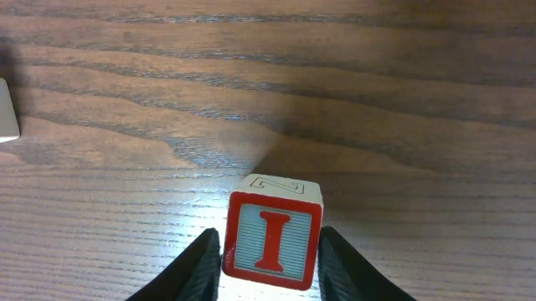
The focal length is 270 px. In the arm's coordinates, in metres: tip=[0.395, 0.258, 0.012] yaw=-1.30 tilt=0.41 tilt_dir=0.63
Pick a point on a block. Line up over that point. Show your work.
Block: pixel (276, 205)
Spot straight below the gripper: (264, 248)
Error right in the image ≈ 0.006 m
Error up in the image ≈ 0.018 m
Image right, in the arm's axes = (cos(yaw), sin(yaw)) = (cos(-1.30), sin(-1.30)) = (0.267, -0.964)
Image up, in the arm's axes = (-sin(yaw), cos(yaw)) = (0.964, 0.267)
Move = error right × image right + error up × image up = 0.006 × (0.267, -0.964) + 0.018 × (0.964, 0.267) = (0.019, -0.001) m
Goal = tip + move = (0.395, 0.258) + (0.019, -0.001) = (0.414, 0.257) m
Length of the move = √(0.019² + (-0.001)²) = 0.019 m
Lined up to begin with (within 0.02 m)? 0.019 < 0.02, so yes
